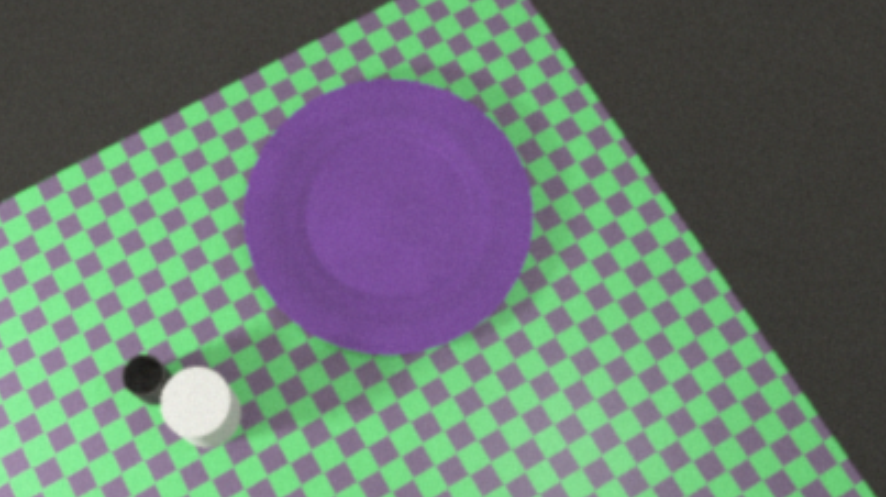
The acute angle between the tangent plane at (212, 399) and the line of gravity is 90°.
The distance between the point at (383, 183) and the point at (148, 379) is 0.244 meters.
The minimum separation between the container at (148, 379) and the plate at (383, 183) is 0.096 meters.
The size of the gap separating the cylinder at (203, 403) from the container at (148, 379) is 0.007 meters.
